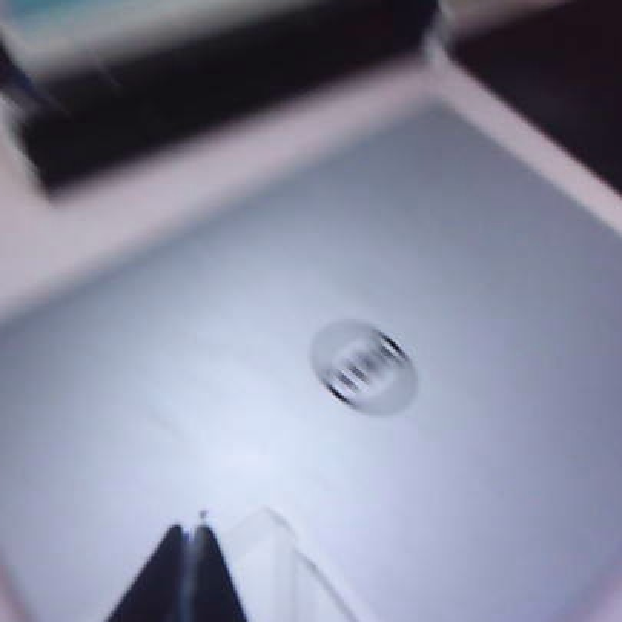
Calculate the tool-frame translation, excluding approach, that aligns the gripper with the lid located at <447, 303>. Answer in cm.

Move the gripper 9.3 cm to the right and 8.7 cm down.

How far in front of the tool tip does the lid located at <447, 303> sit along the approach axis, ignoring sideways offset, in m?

0.207 m more.

